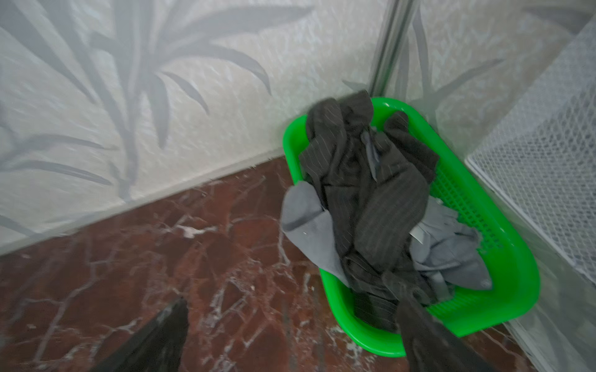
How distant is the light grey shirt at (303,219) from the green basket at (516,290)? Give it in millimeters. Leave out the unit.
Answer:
266
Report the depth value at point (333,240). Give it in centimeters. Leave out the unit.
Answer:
27.6
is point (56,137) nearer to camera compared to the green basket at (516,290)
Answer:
No.
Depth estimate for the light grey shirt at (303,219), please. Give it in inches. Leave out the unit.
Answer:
11.2
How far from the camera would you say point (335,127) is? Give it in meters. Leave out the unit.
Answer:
0.366
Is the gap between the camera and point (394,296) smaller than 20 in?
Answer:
Yes.
